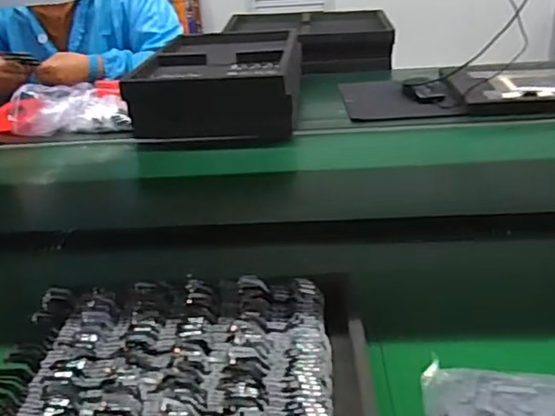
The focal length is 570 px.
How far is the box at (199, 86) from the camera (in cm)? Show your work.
Opposite edges: (120, 84), (301, 84)
Physical span ≈ 37.0 cm
Span in the image = 301 − 120 = 181 px
Distance = focal length × physical span / span in the image = 570 × 37.0 / 181 = 116.5 cm
